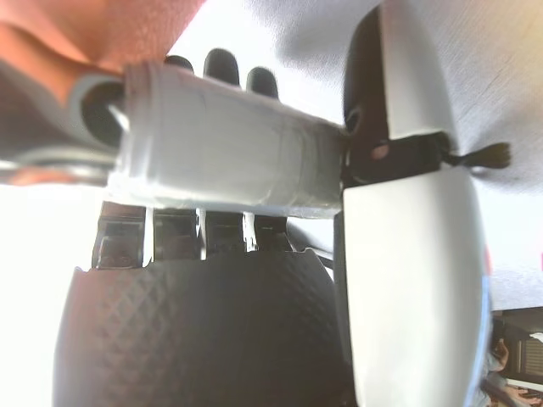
For the surface at [288, 31] and the surface at [500, 170], whose distance to the camera is larger?
the surface at [500, 170]
For the surface at [327, 19] and the surface at [220, 42], whose distance to the camera is larger?
the surface at [220, 42]
What's the distance from my viewpoint to the surface at [326, 48]? Use millimeters. No need to be exact.
129 mm
Can you measure the surface at [220, 42] to the surface at [327, 19]? Use millimeters. No need to be exact.
62 mm
Not the pixel distance, the real one: how far is the surface at [288, 31] from the surface at [326, 48]? Use millimeters. No need to be exact.
20 mm
